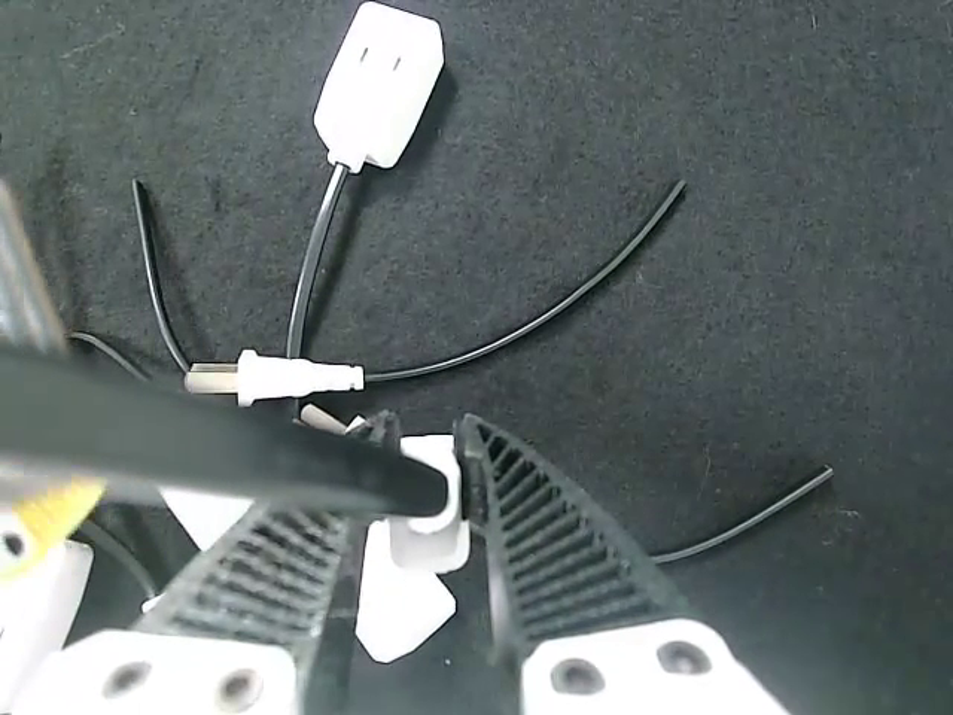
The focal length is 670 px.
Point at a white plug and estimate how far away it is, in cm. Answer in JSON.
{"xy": [384, 70], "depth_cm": 22.3}
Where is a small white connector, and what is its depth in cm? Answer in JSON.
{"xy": [256, 379], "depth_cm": 20.6}
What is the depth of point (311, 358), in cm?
22.7
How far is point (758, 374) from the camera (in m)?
0.216
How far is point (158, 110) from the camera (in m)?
0.250
